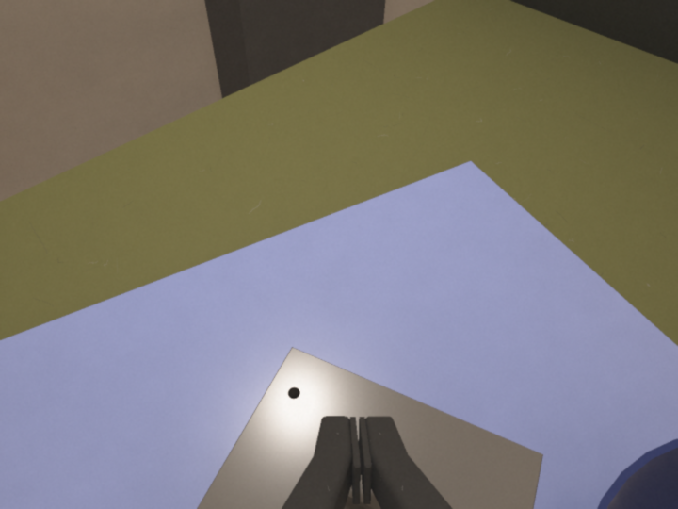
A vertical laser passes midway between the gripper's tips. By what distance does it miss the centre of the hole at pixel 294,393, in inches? 1.4
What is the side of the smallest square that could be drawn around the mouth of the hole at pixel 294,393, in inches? 0.2
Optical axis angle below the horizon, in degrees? 50
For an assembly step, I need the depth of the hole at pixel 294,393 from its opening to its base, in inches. 0.3
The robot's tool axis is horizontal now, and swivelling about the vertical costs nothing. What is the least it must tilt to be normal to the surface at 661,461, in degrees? 16
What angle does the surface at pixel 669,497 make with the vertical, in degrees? 35
